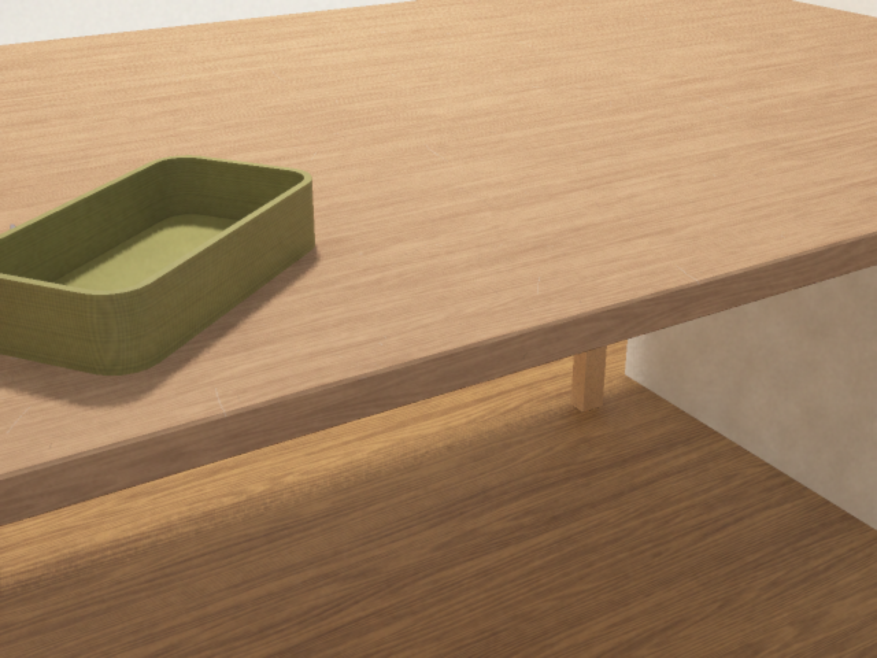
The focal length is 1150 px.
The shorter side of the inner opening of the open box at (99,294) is 12.3 cm.
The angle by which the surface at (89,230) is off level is 90 degrees.
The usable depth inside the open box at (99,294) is 4.6 cm.
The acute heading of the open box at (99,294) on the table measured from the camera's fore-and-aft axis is 22 degrees.
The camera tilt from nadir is 64 degrees.
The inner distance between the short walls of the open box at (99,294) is 23.7 cm.
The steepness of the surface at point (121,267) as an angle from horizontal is 0 degrees.
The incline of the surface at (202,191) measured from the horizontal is 90 degrees.
